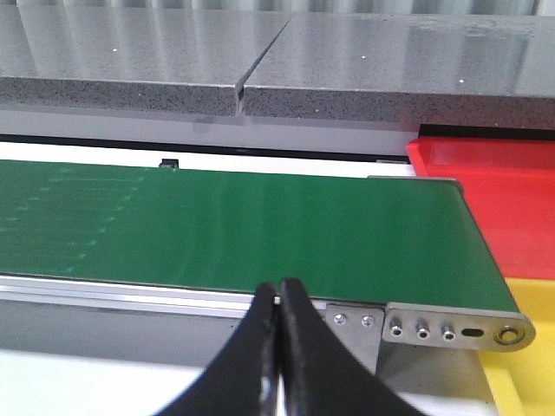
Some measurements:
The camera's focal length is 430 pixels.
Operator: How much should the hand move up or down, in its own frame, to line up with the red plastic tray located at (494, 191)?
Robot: 3.7 inches down
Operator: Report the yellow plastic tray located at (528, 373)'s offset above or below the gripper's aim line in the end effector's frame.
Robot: 5.6 inches down
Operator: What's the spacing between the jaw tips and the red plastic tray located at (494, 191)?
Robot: roughly 17.5 inches
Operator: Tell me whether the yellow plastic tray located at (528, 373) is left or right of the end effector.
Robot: right
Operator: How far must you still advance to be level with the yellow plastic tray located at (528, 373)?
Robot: roughly 5.2 inches
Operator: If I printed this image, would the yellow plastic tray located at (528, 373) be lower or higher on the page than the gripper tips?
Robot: lower
